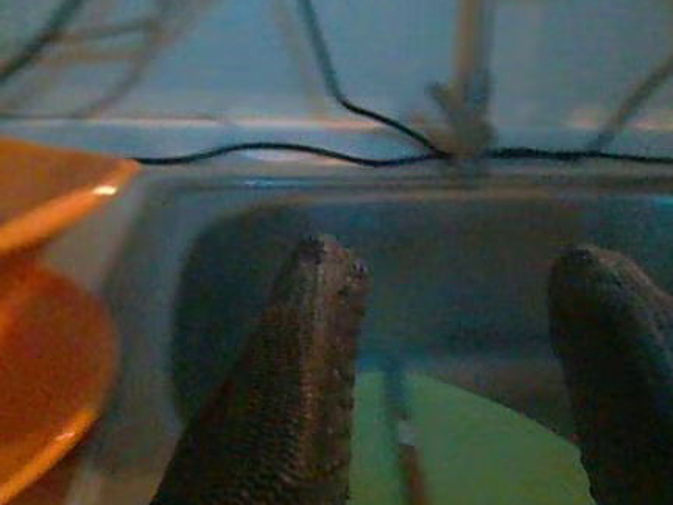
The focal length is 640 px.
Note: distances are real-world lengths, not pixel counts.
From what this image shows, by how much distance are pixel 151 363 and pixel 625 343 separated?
0.183 m

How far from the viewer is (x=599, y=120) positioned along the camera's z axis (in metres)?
0.588

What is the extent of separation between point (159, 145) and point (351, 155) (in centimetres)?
15.6

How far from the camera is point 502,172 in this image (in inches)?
21.19

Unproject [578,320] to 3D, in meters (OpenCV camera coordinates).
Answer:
(0.034, 0.010, 0.086)

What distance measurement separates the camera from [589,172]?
54.8cm

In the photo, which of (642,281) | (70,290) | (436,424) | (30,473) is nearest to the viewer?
(642,281)

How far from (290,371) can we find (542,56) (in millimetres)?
556

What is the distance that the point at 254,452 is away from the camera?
0.063 m

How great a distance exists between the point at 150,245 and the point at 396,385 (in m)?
0.240

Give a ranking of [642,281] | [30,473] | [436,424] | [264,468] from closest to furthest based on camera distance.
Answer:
[264,468]
[642,281]
[30,473]
[436,424]

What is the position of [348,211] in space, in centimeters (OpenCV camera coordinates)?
(1.0, -3.1, 47.5)

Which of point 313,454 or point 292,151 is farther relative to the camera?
point 292,151

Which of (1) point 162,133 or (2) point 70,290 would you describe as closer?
(2) point 70,290

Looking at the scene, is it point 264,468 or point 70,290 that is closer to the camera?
point 264,468

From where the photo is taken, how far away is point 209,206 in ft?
1.415

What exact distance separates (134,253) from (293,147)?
226 mm

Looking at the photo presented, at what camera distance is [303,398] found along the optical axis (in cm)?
6.7

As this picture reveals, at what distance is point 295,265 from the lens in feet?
0.304

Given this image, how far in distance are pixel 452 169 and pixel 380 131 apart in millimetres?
71

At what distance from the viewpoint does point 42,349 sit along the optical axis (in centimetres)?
21.8

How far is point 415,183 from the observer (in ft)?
1.662

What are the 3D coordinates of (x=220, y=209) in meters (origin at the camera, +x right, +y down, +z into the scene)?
(-0.076, -0.029, 0.428)
